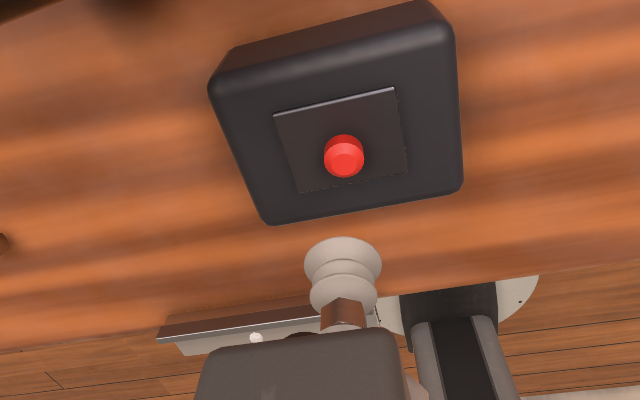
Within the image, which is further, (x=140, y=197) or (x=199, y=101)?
(x=140, y=197)

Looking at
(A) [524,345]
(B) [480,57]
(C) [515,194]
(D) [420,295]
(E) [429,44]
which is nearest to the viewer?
(E) [429,44]

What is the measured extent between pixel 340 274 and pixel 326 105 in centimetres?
7.3

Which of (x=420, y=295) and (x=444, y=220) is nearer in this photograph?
(x=444, y=220)

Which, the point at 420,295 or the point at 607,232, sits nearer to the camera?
the point at 607,232

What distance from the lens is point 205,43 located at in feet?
0.660

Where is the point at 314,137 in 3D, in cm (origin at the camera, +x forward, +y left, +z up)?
(17.0, 0.2, 2.6)

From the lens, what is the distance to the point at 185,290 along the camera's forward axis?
0.307m

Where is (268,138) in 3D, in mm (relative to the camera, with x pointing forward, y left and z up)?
(175, 22, 26)

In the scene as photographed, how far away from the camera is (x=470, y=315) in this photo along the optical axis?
104.3cm

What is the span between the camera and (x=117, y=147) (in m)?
0.237

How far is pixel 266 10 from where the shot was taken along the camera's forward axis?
0.192 m

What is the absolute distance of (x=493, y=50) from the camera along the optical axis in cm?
20.0

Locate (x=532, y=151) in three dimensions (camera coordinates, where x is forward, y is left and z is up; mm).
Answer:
(231, -118, 27)

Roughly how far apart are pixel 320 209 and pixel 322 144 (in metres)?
0.036

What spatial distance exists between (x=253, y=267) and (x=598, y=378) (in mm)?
1907

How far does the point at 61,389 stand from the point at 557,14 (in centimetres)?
223.5

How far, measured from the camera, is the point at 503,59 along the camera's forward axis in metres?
0.202

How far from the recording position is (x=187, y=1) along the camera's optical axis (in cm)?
19.0

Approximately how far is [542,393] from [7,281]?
198.1cm

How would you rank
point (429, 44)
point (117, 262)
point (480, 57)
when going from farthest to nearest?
point (117, 262)
point (480, 57)
point (429, 44)

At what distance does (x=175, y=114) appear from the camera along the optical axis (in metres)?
0.224

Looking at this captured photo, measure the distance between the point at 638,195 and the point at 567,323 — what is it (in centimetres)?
146.0
